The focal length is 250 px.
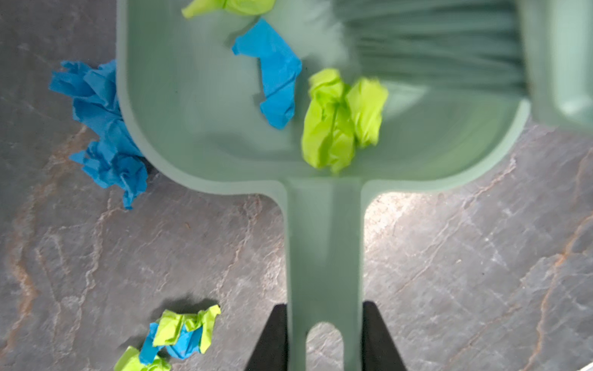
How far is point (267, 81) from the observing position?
0.367 feet

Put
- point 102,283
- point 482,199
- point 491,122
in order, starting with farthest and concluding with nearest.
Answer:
point 102,283 → point 482,199 → point 491,122

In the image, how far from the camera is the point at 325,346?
0.165 meters

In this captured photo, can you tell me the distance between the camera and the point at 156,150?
9.0cm

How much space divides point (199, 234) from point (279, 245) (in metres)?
0.044

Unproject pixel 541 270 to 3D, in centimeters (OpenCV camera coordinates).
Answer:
(14.6, 4.7, 14.2)

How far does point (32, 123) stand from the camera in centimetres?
13.4

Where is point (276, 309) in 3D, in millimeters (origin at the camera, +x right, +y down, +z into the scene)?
(-6, 37, 86)

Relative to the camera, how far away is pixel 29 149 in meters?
0.138

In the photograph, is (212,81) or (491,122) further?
(212,81)

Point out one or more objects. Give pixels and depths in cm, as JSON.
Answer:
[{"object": "pale green dustpan", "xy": [194, 106], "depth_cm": 11.6}]

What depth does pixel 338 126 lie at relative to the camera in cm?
10.1

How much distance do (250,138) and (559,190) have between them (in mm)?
167

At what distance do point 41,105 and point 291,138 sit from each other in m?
0.120

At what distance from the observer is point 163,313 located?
15.3 centimetres

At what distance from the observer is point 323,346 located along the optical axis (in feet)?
0.540

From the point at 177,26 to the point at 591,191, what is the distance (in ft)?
0.733

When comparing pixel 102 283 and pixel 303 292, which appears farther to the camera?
pixel 102 283
